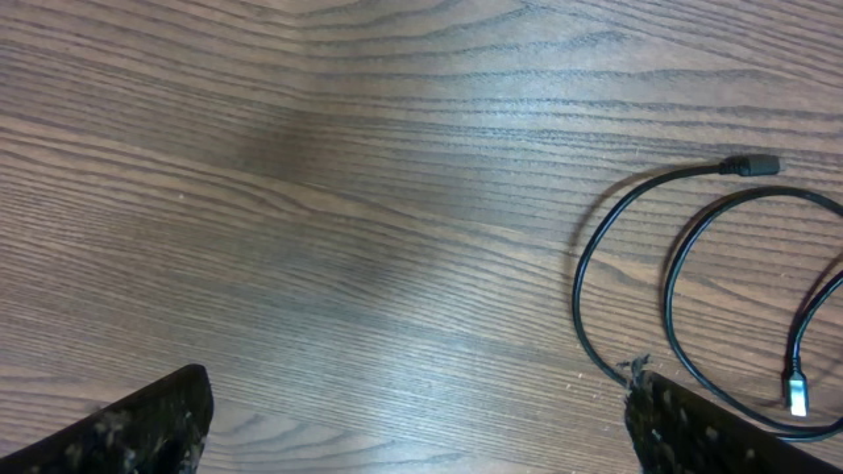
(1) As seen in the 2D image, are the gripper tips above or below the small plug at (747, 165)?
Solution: In the 2D image, the gripper tips are below the small plug at (747, 165).
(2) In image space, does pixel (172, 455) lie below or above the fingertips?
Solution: In the photo, pixel (172, 455) is below the fingertips.
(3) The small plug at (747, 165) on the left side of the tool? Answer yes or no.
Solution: No
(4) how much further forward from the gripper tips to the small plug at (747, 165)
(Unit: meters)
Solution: Around 0.169 meters forward.
